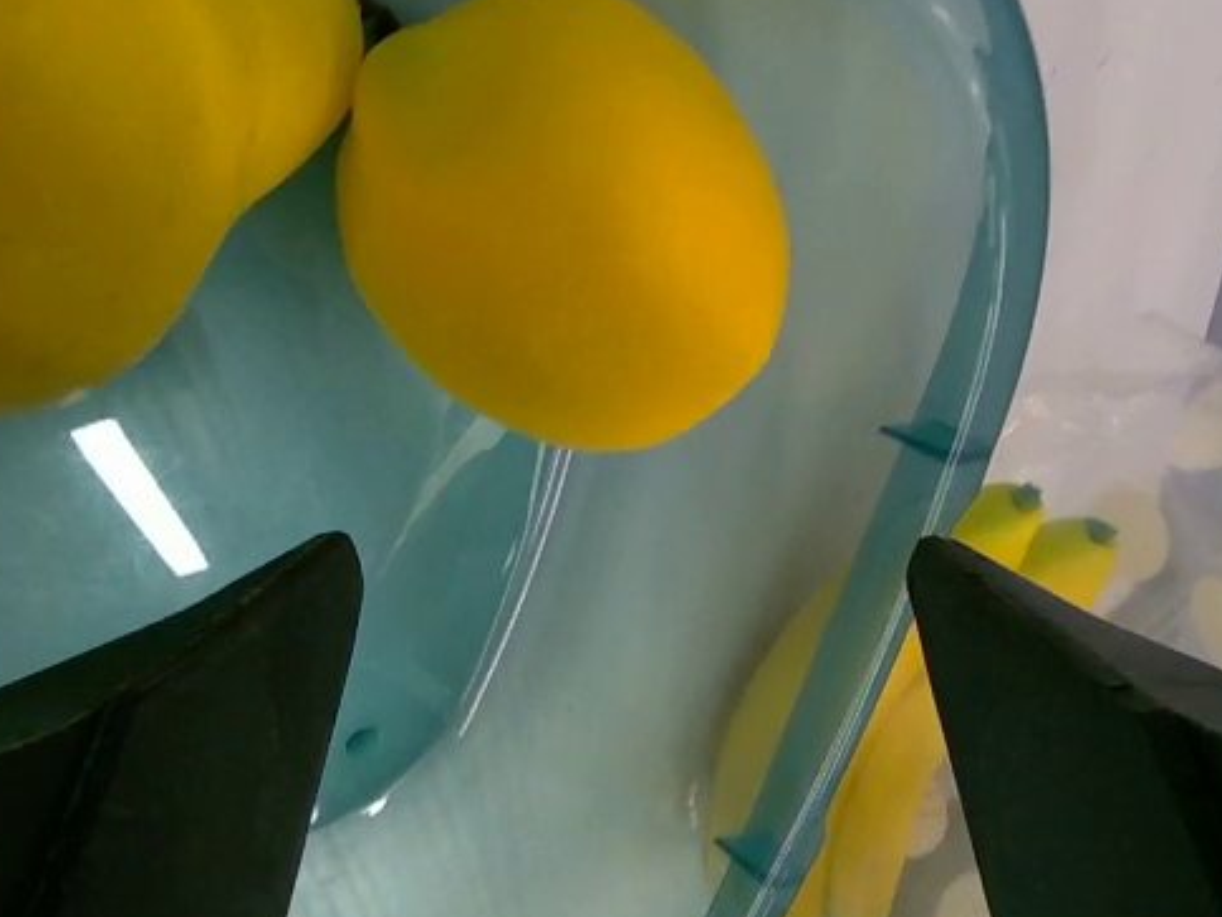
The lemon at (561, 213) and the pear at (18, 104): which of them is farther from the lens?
The lemon is the more distant one.

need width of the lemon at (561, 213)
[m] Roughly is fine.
0.06 metres or so.

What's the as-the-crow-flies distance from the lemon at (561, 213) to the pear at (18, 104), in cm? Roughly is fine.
Estimated: 7 centimetres.

